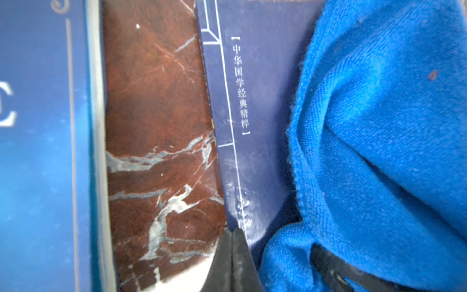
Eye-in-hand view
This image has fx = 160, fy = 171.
- Straight-line distance, gripper fingertips to the blue terry cloth at 379,126, in cm? A rough figure will do.
= 10
